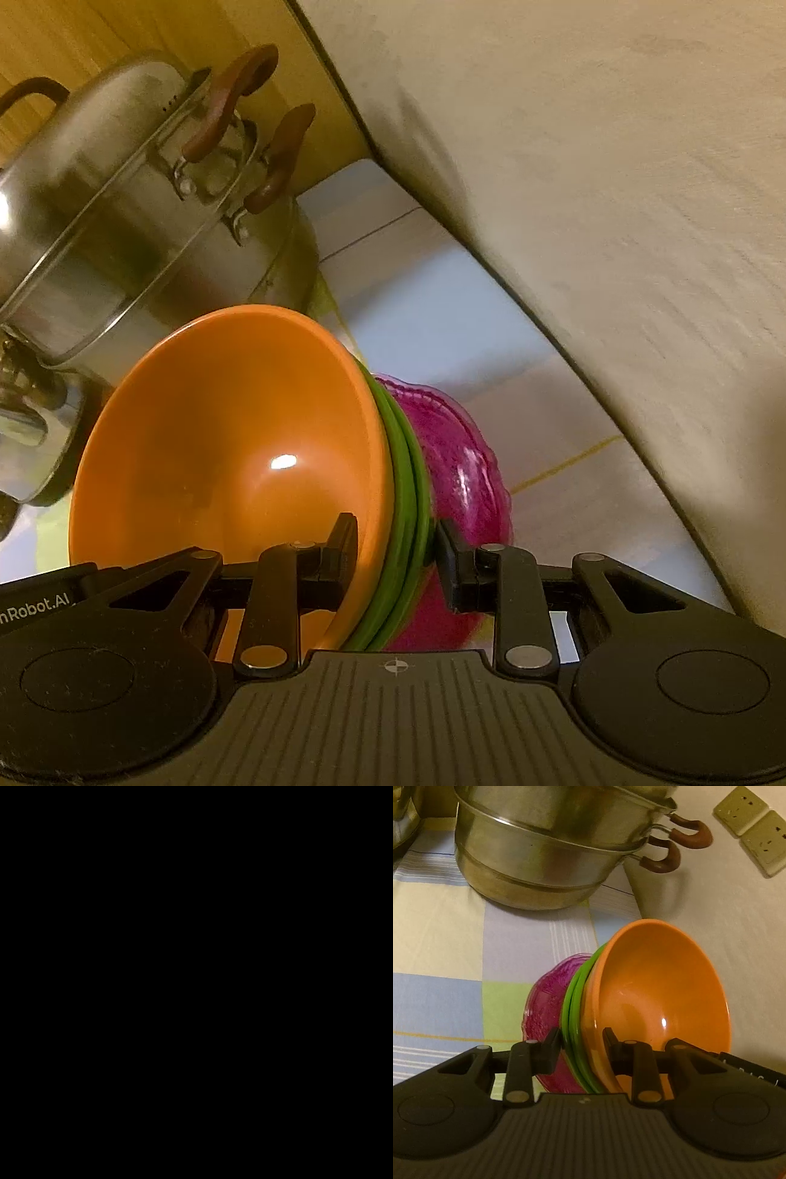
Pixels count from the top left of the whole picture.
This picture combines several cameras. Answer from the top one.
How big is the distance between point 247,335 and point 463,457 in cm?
12.9

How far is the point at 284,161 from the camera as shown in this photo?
0.267 metres

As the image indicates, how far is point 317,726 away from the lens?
4.2 cm

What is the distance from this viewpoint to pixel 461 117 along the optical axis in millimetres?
240

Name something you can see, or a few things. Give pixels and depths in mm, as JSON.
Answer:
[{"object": "green bowls", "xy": [410, 483], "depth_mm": 126}, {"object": "orange bowl", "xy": [228, 447], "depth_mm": 194}]

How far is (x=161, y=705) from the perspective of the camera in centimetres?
4.1

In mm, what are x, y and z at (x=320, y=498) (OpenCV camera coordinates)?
(-30, 44, 185)

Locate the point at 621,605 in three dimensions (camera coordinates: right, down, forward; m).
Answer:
(0.040, 0.036, 0.065)

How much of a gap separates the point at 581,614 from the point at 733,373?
11.8cm

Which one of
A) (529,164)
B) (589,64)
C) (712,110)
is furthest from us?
(529,164)

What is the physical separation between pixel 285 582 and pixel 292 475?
118 mm

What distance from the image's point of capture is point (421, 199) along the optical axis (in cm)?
46.0

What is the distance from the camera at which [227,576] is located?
0.283 ft

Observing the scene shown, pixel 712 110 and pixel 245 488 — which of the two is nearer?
pixel 712 110

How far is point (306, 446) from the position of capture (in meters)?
0.189

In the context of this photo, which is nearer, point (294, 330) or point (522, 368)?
point (294, 330)

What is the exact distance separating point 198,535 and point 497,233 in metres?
0.277

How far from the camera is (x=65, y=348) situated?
0.296m
